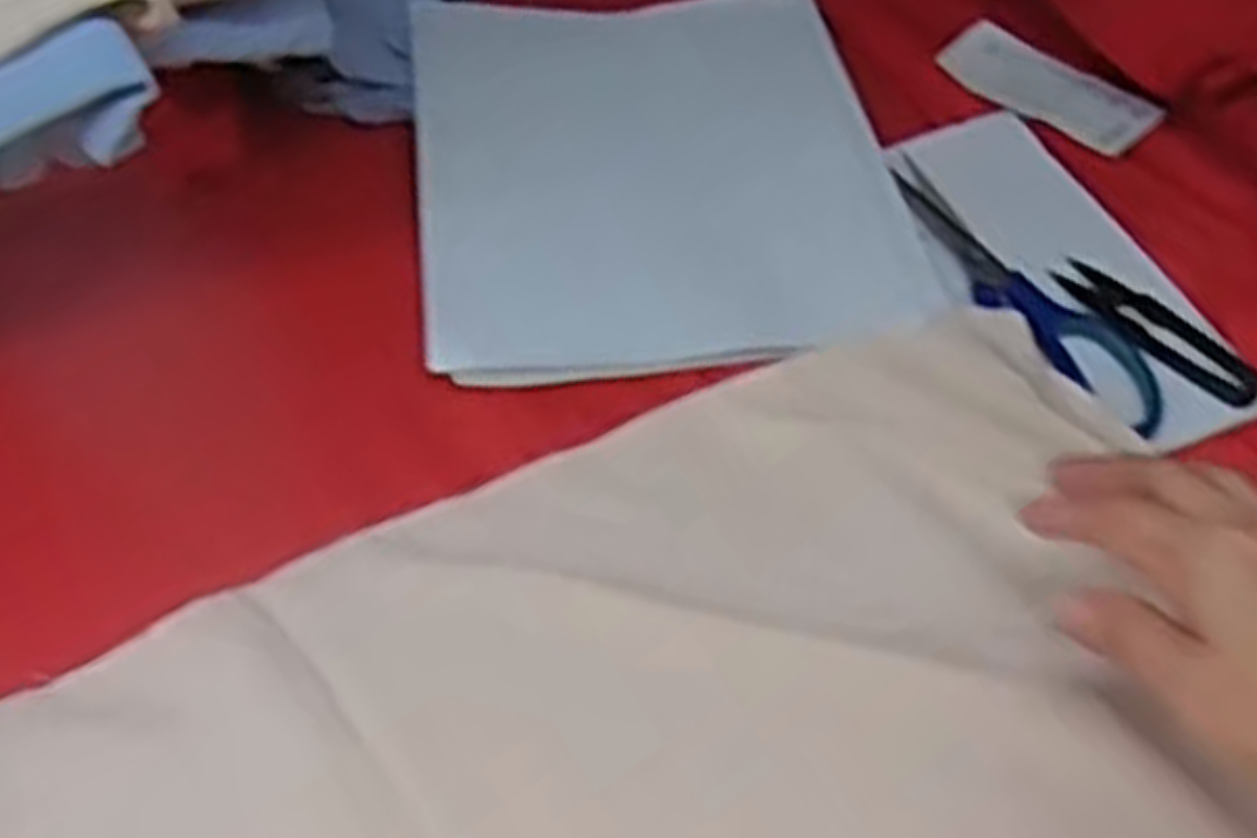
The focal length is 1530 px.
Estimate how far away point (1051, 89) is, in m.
0.76
